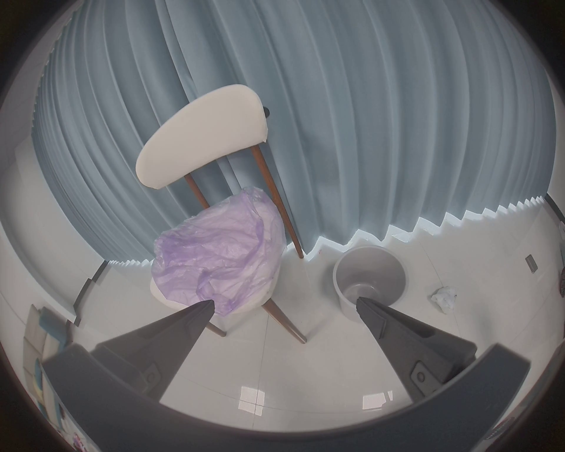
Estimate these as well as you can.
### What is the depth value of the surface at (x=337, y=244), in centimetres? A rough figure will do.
81 centimetres

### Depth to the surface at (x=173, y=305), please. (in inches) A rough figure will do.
11 inches

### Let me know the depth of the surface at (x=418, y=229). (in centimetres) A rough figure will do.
70 centimetres

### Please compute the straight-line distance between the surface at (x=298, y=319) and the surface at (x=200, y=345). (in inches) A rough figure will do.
20 inches

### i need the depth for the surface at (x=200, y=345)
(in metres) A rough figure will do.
0.57 metres

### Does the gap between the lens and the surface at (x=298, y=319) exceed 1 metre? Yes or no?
no

